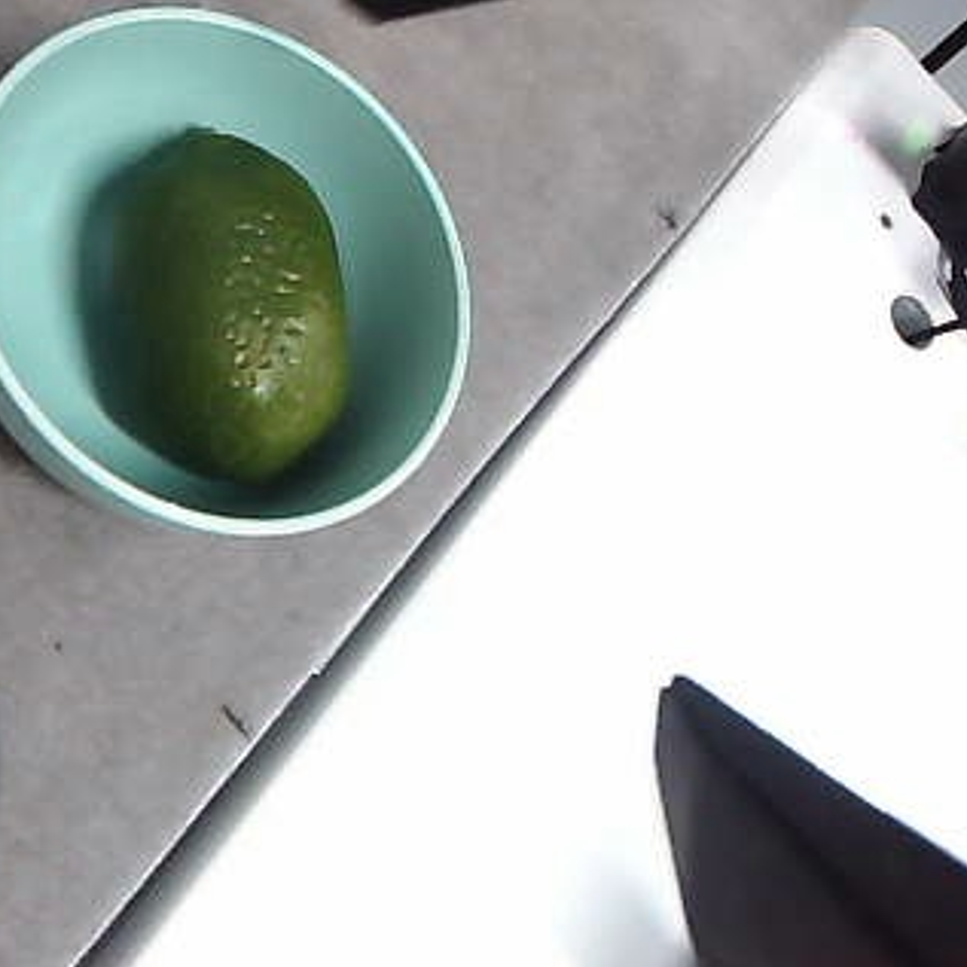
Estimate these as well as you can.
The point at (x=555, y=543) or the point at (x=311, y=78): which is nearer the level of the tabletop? the point at (x=555, y=543)
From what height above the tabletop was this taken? 306 mm
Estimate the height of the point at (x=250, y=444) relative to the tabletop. 33 mm
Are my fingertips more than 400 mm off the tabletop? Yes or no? no
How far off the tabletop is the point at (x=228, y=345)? 43 mm
